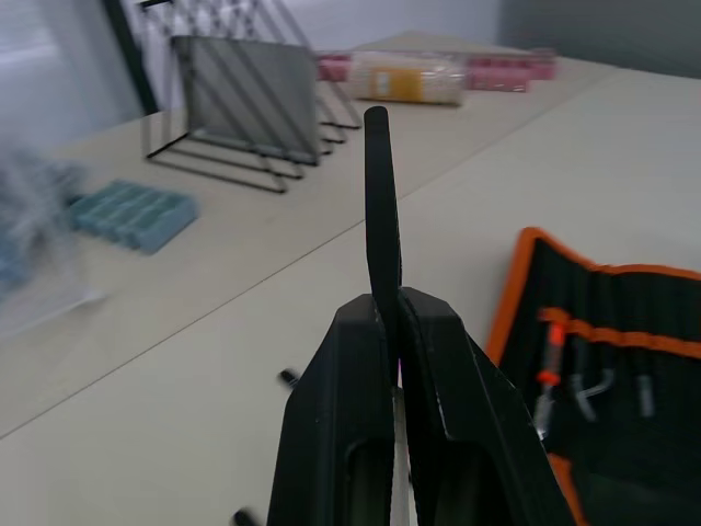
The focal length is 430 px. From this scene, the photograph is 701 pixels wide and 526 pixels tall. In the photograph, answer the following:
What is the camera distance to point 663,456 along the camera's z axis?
0.196m

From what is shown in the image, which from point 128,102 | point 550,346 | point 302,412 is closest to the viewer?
point 302,412

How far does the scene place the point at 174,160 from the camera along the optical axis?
48.0 cm

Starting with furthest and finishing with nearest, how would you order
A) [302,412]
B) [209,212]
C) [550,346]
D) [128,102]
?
[128,102] → [209,212] → [550,346] → [302,412]

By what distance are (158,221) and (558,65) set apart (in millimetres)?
576

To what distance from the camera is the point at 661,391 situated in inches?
8.56

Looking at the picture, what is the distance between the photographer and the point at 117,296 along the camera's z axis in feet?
1.016

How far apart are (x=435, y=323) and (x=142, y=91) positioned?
2.121 feet

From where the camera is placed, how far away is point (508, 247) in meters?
0.307

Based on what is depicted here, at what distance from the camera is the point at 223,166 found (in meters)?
0.460

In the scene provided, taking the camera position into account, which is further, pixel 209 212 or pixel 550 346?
pixel 209 212

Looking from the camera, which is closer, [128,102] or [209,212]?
[209,212]

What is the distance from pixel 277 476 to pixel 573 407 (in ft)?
0.678

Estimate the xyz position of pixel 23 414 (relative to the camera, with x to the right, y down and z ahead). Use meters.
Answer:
(-0.183, 0.086, 0.239)

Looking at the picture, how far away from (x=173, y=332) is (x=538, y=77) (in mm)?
553

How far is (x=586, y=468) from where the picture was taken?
19.2 cm

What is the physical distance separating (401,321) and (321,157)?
390 mm

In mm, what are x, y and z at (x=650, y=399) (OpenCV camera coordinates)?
(151, 70, 214)

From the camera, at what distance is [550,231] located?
315mm

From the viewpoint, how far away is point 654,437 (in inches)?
7.95

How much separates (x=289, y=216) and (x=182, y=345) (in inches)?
5.79

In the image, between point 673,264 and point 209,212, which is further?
point 209,212

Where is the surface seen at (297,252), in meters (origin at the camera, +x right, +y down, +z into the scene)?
(-0.040, -0.007, 0.329)
